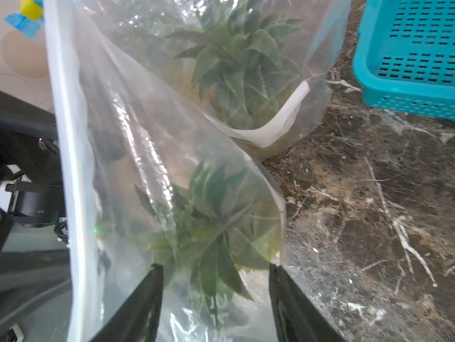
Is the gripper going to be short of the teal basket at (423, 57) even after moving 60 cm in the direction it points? No.
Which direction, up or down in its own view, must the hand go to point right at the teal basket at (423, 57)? Up.
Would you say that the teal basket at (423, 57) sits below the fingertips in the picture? No.
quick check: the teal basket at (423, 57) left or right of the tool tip Right.
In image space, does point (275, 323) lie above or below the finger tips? Below.
